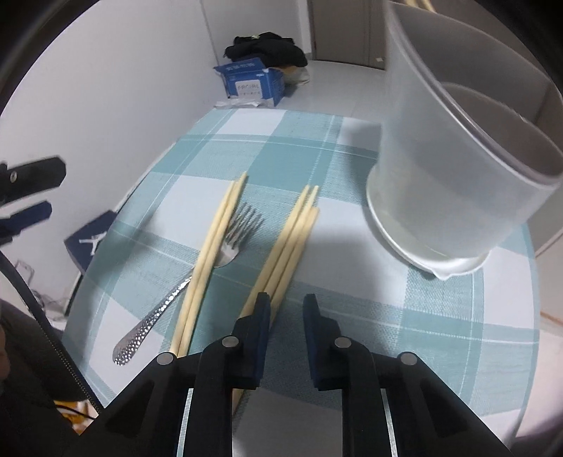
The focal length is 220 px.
Question: Not the pixel distance, the real one: how far is the spot at (156, 197) from the spot at (302, 156), in millimetres?
Answer: 146

Question: Is the spot at (156, 197) farther from the camera than the spot at (141, 361), or is it the other way around?
Answer: spot at (156, 197)

Question: What depth does the camera see the spot at (113, 227) at, in millimetres?
Answer: 171

Question: Tell me how far into the scene the spot at (258, 252) sits, measured from the camera. [millimetres]
Answer: 142

Question: Could you check which is nearer to the camera, the spot at (298, 194) or the spot at (298, 125)?
Answer: spot at (298, 194)

